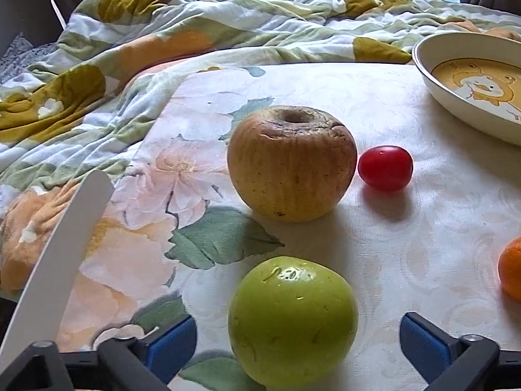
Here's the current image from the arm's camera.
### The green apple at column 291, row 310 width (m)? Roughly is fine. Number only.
0.05

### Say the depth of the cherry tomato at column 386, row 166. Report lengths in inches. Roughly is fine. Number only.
8

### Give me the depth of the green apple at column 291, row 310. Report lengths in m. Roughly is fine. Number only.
0.13

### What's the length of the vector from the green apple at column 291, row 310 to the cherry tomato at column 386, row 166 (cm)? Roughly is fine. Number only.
12

